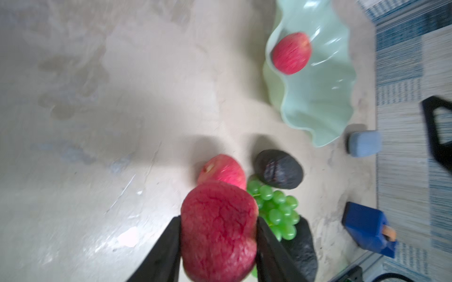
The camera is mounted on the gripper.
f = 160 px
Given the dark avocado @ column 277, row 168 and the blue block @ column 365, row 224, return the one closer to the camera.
The dark avocado.
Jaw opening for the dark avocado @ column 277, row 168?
4.8 cm.
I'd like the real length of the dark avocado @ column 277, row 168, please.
7.5 cm.
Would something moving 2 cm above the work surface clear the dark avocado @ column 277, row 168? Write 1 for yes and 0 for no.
0
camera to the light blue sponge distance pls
39.5 cm.
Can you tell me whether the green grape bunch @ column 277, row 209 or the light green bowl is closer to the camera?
The green grape bunch.
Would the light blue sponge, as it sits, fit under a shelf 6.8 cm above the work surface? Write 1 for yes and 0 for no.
1
